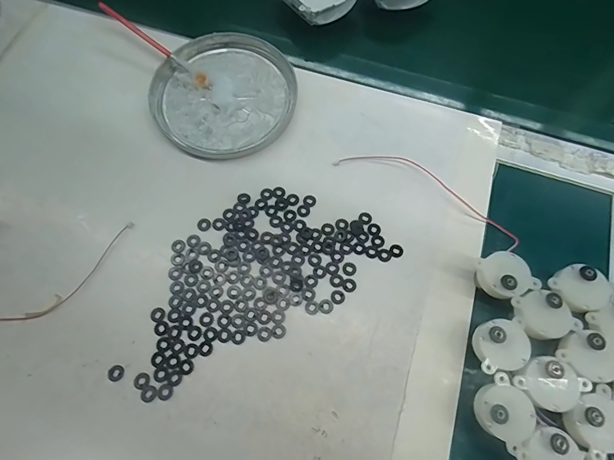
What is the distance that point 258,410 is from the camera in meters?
0.240

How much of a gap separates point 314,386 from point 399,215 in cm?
14.6

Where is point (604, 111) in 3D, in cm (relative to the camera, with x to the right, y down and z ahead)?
(65.2, -26.1, 80.5)

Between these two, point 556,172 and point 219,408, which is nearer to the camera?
point 219,408

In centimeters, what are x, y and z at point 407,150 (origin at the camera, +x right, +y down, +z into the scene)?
(8.8, -7.0, 31.8)

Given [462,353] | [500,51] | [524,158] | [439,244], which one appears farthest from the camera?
[500,51]

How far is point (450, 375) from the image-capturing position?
25.3 cm

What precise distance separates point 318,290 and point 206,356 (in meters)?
0.094

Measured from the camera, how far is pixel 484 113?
33.5 cm

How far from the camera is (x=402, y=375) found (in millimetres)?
252

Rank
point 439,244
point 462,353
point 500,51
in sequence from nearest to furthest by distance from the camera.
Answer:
point 462,353 < point 439,244 < point 500,51

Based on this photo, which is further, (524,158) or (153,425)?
(524,158)

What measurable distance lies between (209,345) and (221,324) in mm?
17

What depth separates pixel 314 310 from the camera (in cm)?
26.5

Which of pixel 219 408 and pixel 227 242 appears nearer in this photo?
pixel 219 408

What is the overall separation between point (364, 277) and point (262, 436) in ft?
0.428

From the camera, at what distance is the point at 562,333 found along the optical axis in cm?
24.2

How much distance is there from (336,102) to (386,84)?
5.5 centimetres

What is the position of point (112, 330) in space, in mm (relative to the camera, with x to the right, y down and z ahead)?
(-141, 73, 253)

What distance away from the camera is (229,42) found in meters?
0.349

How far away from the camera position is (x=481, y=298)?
273mm

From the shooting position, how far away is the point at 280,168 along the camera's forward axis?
1.000 ft

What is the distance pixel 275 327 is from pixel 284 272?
1.63 inches
